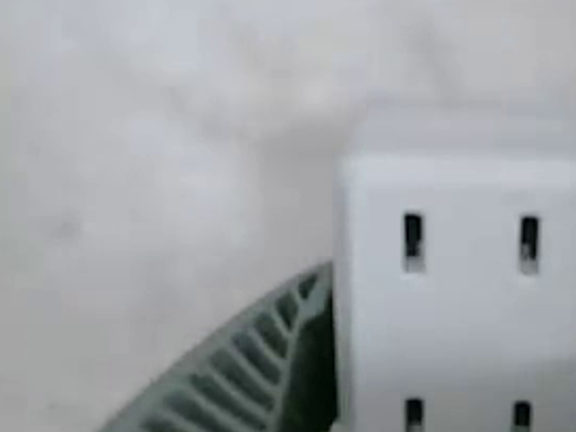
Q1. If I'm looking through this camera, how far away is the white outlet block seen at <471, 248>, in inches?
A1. Approximately 3.6 inches.

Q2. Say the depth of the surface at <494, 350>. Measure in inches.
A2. I'd estimate 3.8 inches.

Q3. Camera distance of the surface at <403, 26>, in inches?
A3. About 4.2 inches from the camera.

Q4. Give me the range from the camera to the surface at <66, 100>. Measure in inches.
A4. It's 4.7 inches away.

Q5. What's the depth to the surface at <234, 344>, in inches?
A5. The depth is 4.2 inches.

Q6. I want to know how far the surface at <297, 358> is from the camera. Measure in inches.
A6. Looks like 4.1 inches.

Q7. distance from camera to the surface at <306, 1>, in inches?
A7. Depth: 4.3 inches.

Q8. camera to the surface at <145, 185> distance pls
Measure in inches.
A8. Estimated at 4.8 inches.

